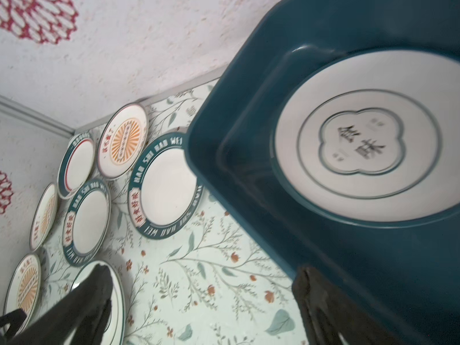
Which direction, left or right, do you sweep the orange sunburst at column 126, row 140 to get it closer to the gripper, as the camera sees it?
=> Right
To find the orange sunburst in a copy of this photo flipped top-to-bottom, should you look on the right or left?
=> Left
